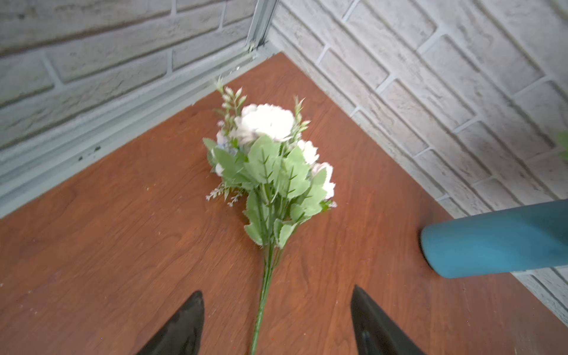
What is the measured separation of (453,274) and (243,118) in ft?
1.487

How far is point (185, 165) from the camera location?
262 millimetres

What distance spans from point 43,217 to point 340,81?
53.5 centimetres

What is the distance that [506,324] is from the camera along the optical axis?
0.431 m

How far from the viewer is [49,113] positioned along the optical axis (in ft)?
0.760

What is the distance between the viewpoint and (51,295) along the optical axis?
0.552ft

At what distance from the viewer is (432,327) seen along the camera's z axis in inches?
13.24

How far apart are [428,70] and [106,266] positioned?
0.573 metres

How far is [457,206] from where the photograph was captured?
522 millimetres

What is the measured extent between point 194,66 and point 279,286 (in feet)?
1.314

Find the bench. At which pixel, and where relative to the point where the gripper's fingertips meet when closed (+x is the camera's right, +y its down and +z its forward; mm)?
[123,245], offset (-158, 7, 108)

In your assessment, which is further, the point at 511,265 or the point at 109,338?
the point at 511,265

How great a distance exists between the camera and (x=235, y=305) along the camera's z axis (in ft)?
0.735

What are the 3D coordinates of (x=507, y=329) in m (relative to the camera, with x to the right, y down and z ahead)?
(0.491, 0.288, 0.426)

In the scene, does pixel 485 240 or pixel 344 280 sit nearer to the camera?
pixel 344 280

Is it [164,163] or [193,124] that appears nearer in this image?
[164,163]

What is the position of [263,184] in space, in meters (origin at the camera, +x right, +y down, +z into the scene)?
(-0.019, 0.000, 0.231)

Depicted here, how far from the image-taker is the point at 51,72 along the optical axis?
20.7 centimetres

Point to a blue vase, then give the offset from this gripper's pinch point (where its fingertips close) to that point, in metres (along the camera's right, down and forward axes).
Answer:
(498, 240), offset (0.339, 0.028, 0.213)
